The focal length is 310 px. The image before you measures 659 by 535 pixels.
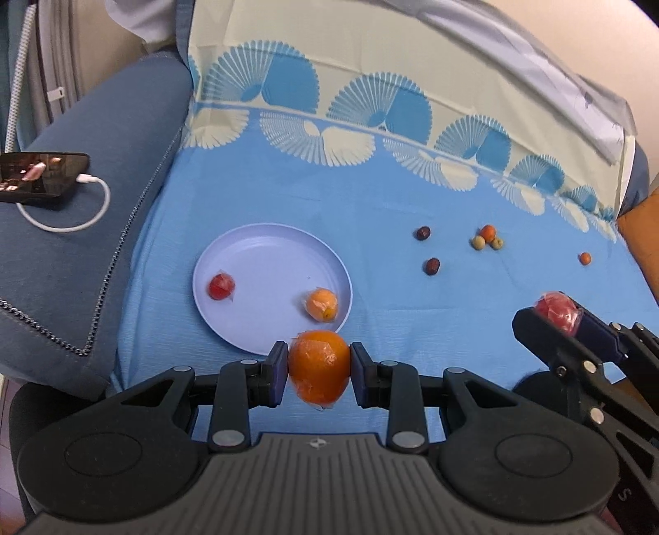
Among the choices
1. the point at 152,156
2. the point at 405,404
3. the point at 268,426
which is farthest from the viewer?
the point at 152,156

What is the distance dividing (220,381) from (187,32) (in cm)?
73.2

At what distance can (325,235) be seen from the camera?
48.2 centimetres

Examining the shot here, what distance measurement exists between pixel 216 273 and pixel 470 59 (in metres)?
0.77

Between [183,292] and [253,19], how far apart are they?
58.1 cm

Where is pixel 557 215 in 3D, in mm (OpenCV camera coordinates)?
(766, -190, 757)

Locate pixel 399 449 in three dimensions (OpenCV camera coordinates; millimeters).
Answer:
(17, 38, 57)

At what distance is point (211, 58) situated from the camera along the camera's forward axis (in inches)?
19.96

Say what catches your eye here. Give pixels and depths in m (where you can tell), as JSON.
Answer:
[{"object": "lone small orange", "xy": [584, 259]}, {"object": "red fruit", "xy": [221, 287], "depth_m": 0.350}, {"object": "pale lilac plate", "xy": [255, 329], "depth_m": 0.350}, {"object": "white cable", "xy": [85, 178]}]

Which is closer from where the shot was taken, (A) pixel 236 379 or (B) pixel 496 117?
(A) pixel 236 379

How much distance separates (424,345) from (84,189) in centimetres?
45.7

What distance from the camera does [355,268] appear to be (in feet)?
1.48

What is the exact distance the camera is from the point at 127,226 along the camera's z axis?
0.35 m

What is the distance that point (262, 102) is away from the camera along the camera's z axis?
0.60 meters

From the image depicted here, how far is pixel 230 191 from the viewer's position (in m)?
0.49

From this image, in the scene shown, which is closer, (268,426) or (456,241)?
(268,426)

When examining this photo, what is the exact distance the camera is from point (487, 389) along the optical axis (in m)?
0.08

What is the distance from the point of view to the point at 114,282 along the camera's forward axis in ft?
0.99
